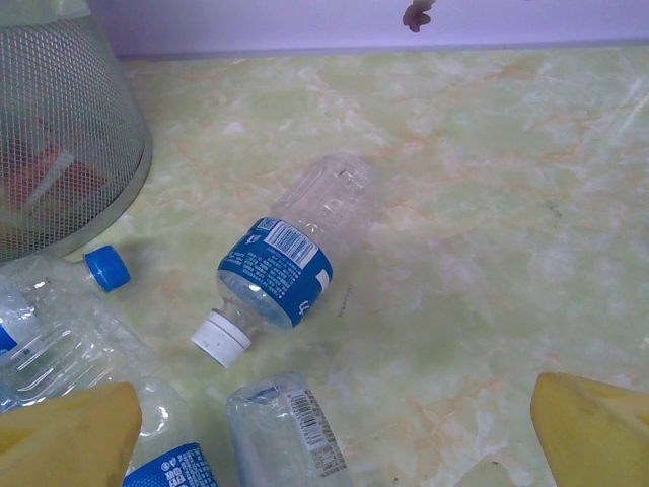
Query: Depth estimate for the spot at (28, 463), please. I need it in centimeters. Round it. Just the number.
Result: 6
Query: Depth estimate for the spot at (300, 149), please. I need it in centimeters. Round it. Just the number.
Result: 37
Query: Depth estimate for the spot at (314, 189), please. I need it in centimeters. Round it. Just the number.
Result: 26
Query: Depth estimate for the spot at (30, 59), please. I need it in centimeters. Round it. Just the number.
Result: 22
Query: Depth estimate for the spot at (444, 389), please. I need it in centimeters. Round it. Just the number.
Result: 25
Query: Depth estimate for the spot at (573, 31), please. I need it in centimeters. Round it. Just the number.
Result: 46
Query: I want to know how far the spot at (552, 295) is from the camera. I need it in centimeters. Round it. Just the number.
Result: 28
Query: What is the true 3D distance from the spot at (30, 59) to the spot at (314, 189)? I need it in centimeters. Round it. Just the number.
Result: 18
